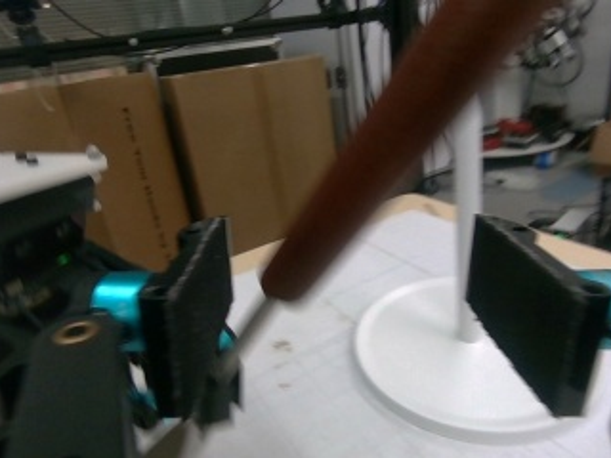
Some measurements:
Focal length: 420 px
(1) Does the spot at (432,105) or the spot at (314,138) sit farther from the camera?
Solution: the spot at (314,138)
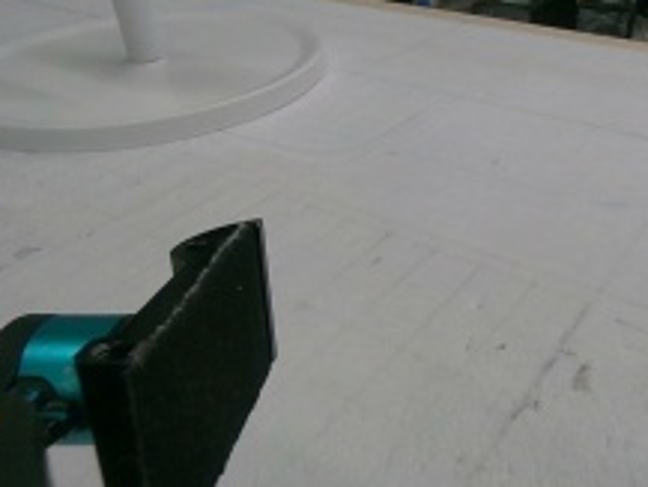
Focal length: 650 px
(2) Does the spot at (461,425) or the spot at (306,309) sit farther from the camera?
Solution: the spot at (306,309)
